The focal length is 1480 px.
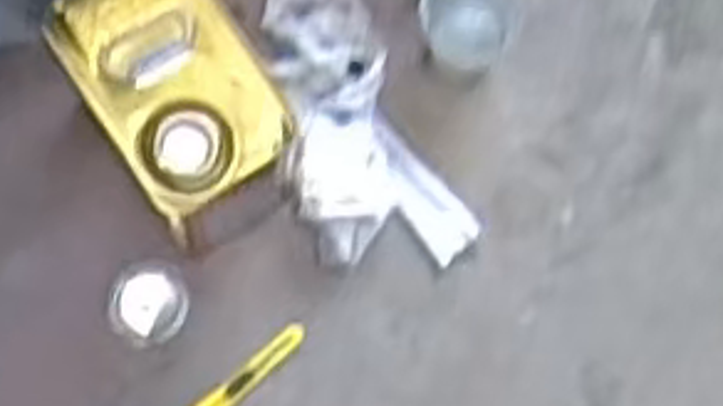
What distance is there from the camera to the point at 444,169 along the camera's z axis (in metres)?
1.11

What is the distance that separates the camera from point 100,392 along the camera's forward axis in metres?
1.08

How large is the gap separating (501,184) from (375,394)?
0.588ft

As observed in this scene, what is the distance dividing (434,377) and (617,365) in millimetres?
136

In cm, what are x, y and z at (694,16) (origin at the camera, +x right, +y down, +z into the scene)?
(24.0, -13.5, 110.7)

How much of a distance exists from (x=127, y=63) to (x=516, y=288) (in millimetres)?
362

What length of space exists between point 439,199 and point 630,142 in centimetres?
14.5

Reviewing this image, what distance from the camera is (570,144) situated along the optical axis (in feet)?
3.62

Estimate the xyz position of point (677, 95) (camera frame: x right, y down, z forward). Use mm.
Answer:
(229, -78, 1109)

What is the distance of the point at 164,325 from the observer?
1.08 m

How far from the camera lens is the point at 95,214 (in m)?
1.08

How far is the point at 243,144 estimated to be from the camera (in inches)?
34.91

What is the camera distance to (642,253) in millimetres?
1104

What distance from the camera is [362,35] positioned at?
3.556 feet

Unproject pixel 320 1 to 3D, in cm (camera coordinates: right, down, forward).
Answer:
(-3.0, -14.6, 108.5)

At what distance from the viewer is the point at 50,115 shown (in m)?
1.08

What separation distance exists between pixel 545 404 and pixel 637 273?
0.385ft
